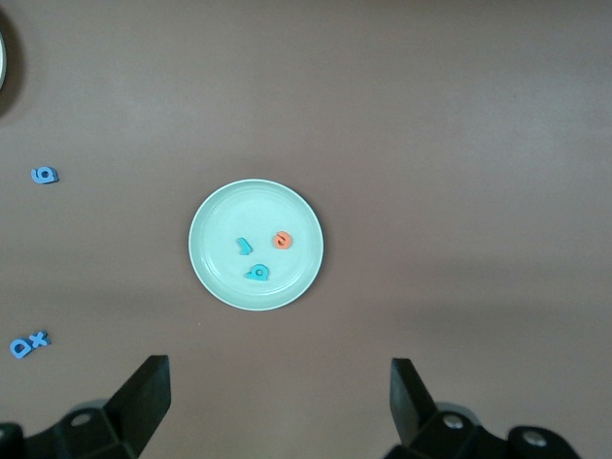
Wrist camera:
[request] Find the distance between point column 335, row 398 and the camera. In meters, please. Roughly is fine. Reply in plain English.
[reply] In this image, the depth of point column 335, row 398 is roughly 0.62 m.
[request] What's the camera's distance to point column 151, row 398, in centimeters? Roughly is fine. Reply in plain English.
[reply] Point column 151, row 398 lies at roughly 13 cm from the camera.
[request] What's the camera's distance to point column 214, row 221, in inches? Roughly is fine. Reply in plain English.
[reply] From the viewpoint of this photo, point column 214, row 221 is 22 in away.
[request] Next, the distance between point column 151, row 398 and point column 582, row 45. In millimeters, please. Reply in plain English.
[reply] Going straight from point column 151, row 398 to point column 582, row 45 covers 675 mm.
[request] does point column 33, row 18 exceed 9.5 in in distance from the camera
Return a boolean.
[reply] true
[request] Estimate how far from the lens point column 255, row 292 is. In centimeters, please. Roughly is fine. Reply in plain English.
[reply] Along the camera's viewing axis, point column 255, row 292 is 58 cm out.
